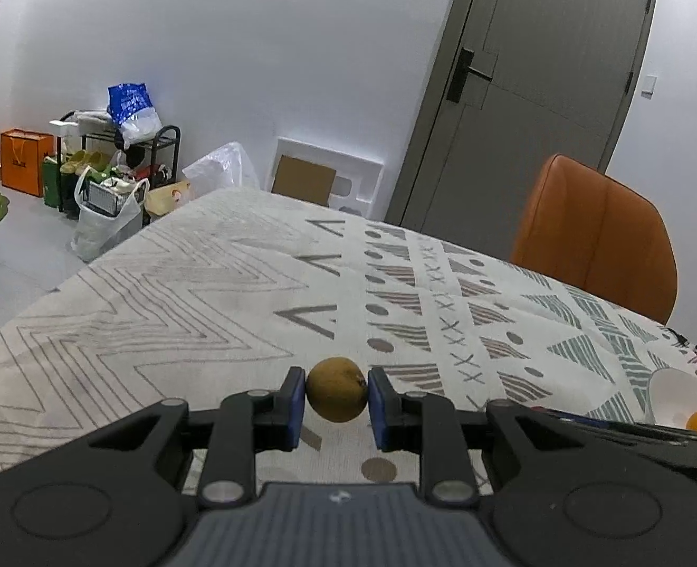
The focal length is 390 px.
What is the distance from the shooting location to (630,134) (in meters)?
1.291

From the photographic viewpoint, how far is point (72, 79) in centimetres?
147.6

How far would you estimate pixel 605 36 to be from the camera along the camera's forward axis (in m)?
1.185

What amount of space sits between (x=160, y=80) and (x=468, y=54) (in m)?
1.361

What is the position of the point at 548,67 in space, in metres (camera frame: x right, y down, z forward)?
(0.846, -0.906, 1.312)

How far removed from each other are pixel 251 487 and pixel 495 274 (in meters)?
0.412

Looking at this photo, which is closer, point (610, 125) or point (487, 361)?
point (487, 361)

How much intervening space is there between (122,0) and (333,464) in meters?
2.114

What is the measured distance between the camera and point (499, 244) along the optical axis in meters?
1.715

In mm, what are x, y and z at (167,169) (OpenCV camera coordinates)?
(-849, -536, 1655)

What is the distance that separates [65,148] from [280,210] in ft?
6.057

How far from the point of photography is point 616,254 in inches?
27.94

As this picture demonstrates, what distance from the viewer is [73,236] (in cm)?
142.7

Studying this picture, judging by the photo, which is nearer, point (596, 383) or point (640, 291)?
point (596, 383)

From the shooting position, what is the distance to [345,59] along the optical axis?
1408 mm

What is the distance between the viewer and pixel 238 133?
5.229ft

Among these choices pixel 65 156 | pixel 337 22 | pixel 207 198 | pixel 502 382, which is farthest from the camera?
pixel 65 156

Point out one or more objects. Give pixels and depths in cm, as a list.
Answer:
- yellow-brown round fruit [336, 389]: 12.9 cm
- rack [176, 149]: 161.0 cm
- patterned tablecloth [216, 295]: 26.6 cm
- orange chair [596, 243]: 71.2 cm
- grey door [543, 74]: 132.9 cm
